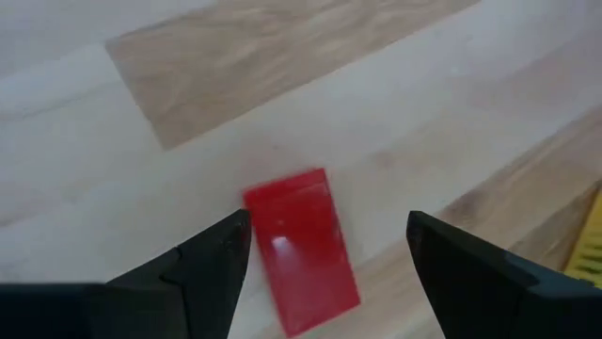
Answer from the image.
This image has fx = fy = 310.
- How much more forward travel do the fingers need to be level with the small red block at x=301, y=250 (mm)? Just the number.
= 8
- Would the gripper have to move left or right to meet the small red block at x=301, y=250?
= left
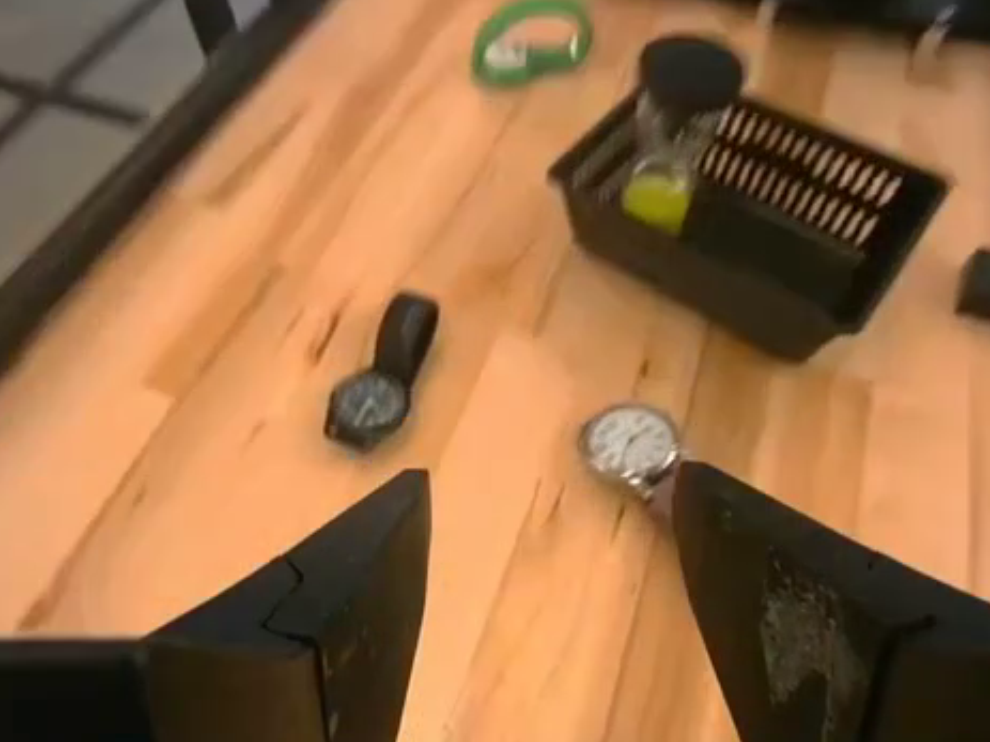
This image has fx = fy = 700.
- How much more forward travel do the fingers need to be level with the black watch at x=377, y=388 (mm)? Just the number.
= 194
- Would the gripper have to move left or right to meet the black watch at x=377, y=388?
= left
